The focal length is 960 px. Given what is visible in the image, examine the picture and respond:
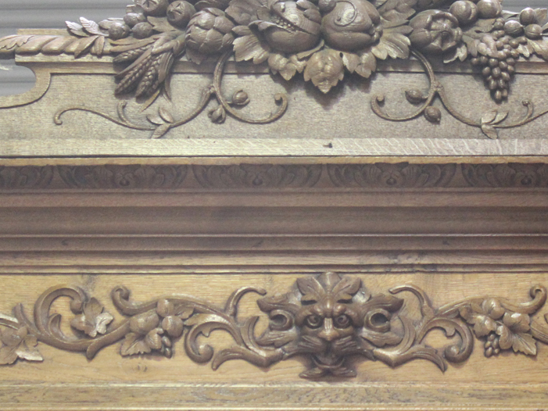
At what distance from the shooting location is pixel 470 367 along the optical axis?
1.91 m

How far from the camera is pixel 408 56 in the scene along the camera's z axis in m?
2.01

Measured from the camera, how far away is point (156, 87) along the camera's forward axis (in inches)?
80.2

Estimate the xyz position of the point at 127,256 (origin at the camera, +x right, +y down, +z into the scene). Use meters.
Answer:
(-0.30, 0.11, 2.01)

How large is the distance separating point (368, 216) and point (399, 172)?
121 mm

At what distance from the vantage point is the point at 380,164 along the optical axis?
1868 millimetres

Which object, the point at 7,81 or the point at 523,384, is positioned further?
the point at 7,81

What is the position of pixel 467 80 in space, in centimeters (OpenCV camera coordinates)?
(41, -26, 201)

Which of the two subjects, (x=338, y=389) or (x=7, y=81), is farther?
(x=7, y=81)

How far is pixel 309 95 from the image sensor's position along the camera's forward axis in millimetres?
2023

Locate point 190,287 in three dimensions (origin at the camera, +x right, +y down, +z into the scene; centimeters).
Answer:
(-17, 17, 199)

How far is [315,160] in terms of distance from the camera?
1874mm

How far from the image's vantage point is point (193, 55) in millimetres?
2045

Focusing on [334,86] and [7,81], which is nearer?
[334,86]

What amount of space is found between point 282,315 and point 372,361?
0.20 metres

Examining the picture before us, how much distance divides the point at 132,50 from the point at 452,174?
2.35ft

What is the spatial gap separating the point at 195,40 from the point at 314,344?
2.22ft

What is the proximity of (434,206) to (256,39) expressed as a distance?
0.52 m

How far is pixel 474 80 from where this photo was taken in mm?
2004

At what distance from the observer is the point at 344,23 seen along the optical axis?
2.00 m

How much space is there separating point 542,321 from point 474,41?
598 mm
